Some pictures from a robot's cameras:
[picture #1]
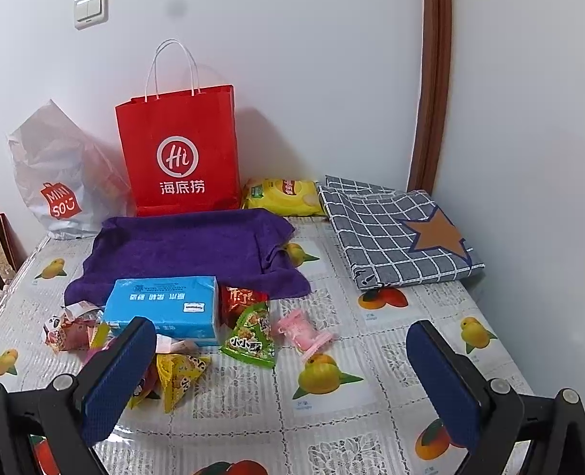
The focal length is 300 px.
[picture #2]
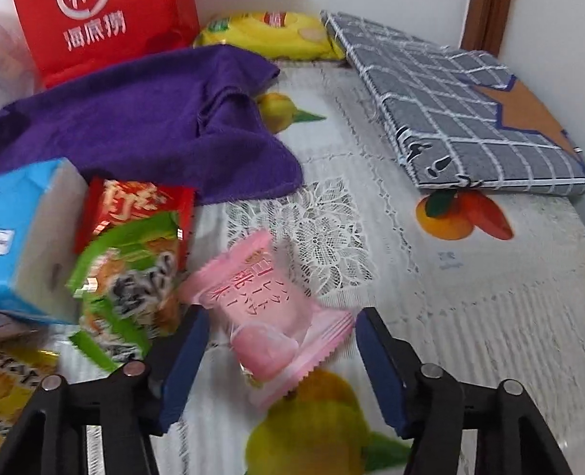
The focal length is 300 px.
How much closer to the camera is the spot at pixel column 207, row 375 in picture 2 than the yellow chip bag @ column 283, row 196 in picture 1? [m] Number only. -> 0.516
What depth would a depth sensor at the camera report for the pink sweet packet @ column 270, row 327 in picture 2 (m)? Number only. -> 0.115
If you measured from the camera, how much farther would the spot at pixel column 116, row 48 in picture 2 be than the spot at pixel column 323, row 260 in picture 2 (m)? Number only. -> 0.097
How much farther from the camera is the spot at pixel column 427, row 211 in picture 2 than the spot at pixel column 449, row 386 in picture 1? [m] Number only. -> 0.106
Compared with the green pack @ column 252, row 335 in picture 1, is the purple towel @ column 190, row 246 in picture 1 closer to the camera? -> no
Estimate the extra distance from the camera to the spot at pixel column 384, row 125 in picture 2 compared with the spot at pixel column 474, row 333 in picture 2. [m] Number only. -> 0.089
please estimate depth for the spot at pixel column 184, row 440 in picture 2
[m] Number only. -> 0.102
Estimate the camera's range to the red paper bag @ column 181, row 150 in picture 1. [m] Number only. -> 0.517
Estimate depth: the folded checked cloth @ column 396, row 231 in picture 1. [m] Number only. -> 0.576
